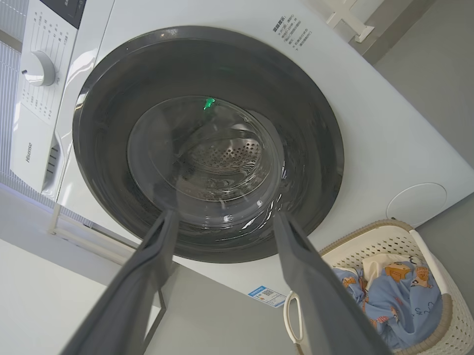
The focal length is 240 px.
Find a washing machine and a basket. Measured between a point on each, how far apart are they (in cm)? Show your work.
Washing machine: at (205, 110), depth ≈ 41.6 cm
Basket: at (387, 237), depth ≈ 45.1 cm
Offset in the image plane ≈ 41.3 cm
Depth offset = 45.1 − 41.6 = 3.5 cm
Distance = √(offset in the image plane² + depth offset²) = √(41.3² + 3.5²) = 41.4 cm
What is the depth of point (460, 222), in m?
0.44
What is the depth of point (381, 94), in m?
0.35
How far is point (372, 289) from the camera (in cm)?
40.9
